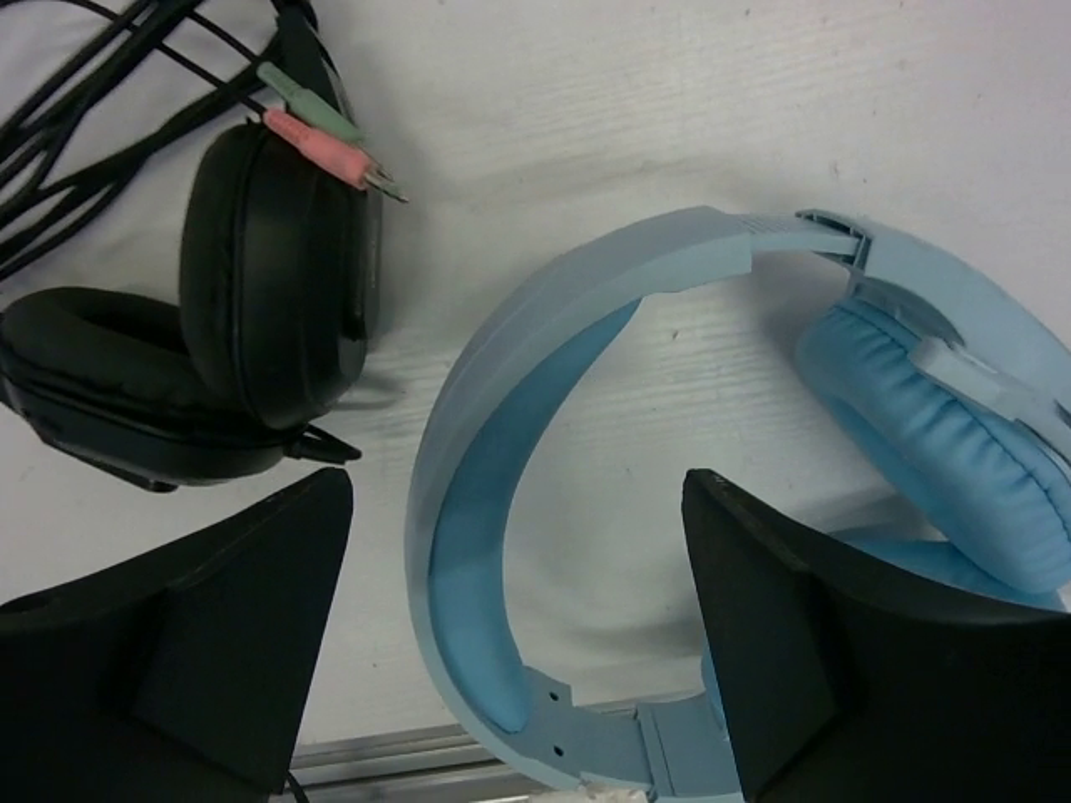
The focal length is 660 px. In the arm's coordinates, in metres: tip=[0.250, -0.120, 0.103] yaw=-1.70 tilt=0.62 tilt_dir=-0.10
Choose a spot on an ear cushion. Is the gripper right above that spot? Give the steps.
Ear cushion: at (973, 469)
Where the gripper would land: (519, 454)
Error right in the picture ≈ 0.114 m
Error up in the picture ≈ -0.003 m
Picture right, in the arm's axes = (cos(yaw), sin(yaw)) = (cos(-1.70), sin(-1.70)) = (-0.129, -0.992)
Picture up, in the arm's axes = (-sin(yaw), cos(yaw)) = (0.992, -0.129)
Move = error right × picture right + error up × picture up = 0.114 × (-0.129, -0.992) + (-0.003) × (0.992, -0.129) = (-0.018, -0.113) m
New position = tip + move = (0.250, -0.120) + (-0.018, -0.113) = (0.232, -0.233) m
Length of the move = √((-0.018)² + (-0.113)²) = 0.114 m
Lined up (within 0.02 m)? 0.114 ≥ 0.02, so no
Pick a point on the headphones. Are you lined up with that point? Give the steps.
Headphones: at (198, 392)
Where the gripper would land: (519, 454)
Error right in the picture ≈ -0.092 m
Error up in the picture ≈ 0.012 m
Picture right, in the arm's axes = (cos(yaw), sin(yaw)) = (cos(-1.70), sin(-1.70)) = (-0.129, -0.992)
Picture up, in the arm's axes = (-sin(yaw), cos(yaw)) = (0.992, -0.129)
Move = error right × picture right + error up × picture up = -0.092 × (-0.129, -0.992) + 0.012 × (0.992, -0.129) = (0.024, 0.090) m
New position = tip + move = (0.250, -0.120) + (0.024, 0.090) = (0.274, -0.030) m
Length of the move = √(0.024² + 0.090²) = 0.093 m
Lined up (within 0.02 m)? 0.093 ≥ 0.02, so no
